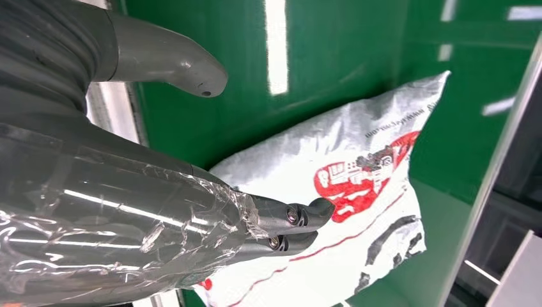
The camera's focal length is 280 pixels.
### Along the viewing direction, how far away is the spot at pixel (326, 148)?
13.2 centimeters

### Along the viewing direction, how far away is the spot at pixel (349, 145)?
13.6 centimeters

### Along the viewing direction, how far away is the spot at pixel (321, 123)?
13.6 centimeters

